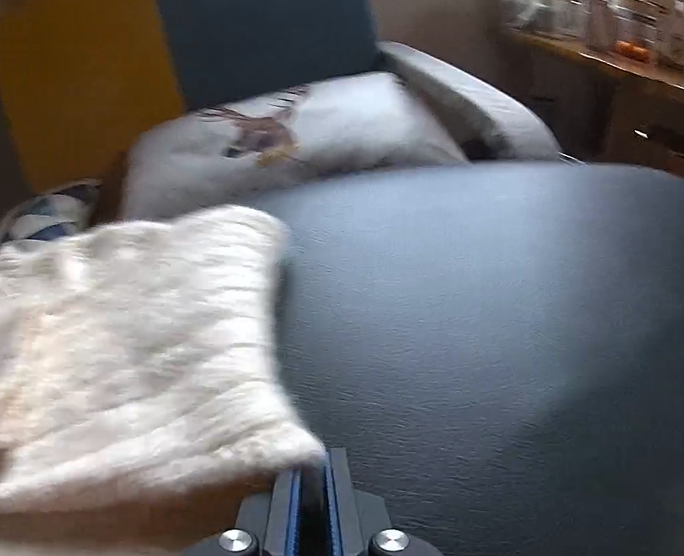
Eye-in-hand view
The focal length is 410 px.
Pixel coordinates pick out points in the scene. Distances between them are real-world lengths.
The distance from pixel (568,81) to pixel (612,119) is 31 cm.
From the look of it, pixel (52,412) is 12 cm from the camera.
The distance between the lens and pixel (520,443) is 12 cm.
